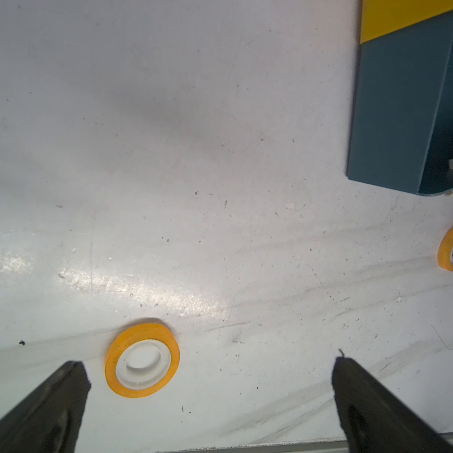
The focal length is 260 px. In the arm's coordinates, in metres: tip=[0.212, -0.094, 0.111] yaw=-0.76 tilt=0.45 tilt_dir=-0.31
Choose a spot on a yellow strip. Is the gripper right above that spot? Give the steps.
Yellow strip: at (395, 6)
Going straight down, the gripper lands at: (142, 260)
Gap right in the picture ~ 0.162 m
Gap up in the picture ~ 0.151 m
Picture right, in the arm's axes = (cos(yaw), sin(yaw)) = (cos(-0.76), sin(-0.76)) = (0.725, -0.689)
Picture up, in the arm's axes = (-sin(yaw), cos(yaw)) = (0.689, 0.725)
Move = gap right * picture right + gap up * picture up = 0.162 * (0.725, -0.689) + 0.151 * (0.689, 0.725) = (0.221, -0.002) m
Goal = tip + move = (0.212, -0.094) + (0.221, -0.002) = (0.433, -0.096) m
Distance to move = sqrt(0.221**2 + (-0.002)**2) = 0.221 m
Lined up (within 0.02 m)? 0.221 >= 0.02, so no
